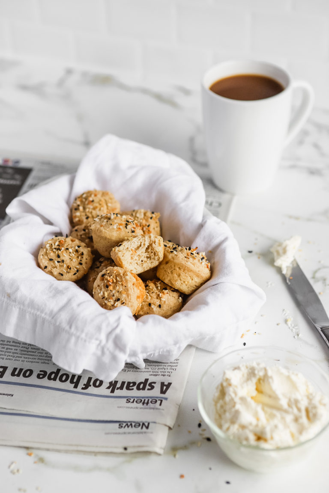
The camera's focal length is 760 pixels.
The span of the white ceramic mug along its longest direction is 5 in.
To grasp the white ceramic mug, the gripper must open about 3 in.
The range from the camera to the cream cheese on knife near (x=285, y=252) is 24 in.
